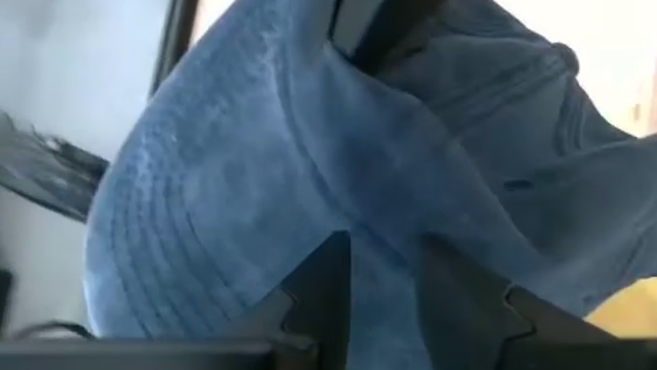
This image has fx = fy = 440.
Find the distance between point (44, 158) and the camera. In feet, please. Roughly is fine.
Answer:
I'd say 4 feet.
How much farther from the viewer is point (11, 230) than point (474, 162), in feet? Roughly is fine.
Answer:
Around 6 feet, I think.
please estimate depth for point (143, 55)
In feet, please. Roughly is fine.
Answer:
7 feet, roughly.
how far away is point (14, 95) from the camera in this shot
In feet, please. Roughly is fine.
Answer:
I'd say 8 feet.
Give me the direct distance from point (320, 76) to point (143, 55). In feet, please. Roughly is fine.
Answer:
About 7 feet.
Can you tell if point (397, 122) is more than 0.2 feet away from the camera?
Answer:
Yes
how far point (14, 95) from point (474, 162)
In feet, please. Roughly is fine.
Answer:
They're about 10 feet apart.
